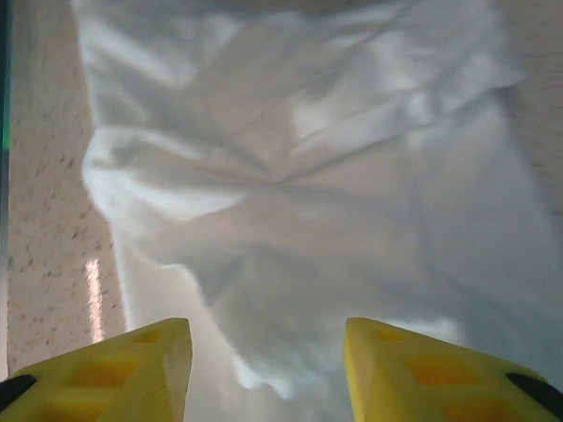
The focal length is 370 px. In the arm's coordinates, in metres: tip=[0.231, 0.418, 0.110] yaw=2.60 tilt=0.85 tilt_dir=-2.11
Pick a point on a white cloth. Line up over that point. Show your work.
White cloth: at (295, 172)
Spot straight below the gripper: (266, 344)
Error right in the picture ≈ 0.016 m
Error up in the picture ≈ 0.089 m
Picture right, in the arm's axes = (cos(yaw), sin(yaw)) = (cos(2.60), sin(2.60)) = (-0.857, 0.516)
Picture up, in the arm's axes = (-sin(yaw), cos(yaw)) = (-0.516, -0.857)
Move = error right × picture right + error up × picture up = 0.016 × (-0.857, 0.516) + 0.089 × (-0.516, -0.857) = (-0.060, -0.068) m
Goal = tip + move = (0.231, 0.418) + (-0.060, -0.068) = (0.171, 0.350) m
Distance to move = √((-0.060)² + (-0.068)²) = 0.091 m
Lined up already (within 0.02 m)? 0.091 ≥ 0.02, so no
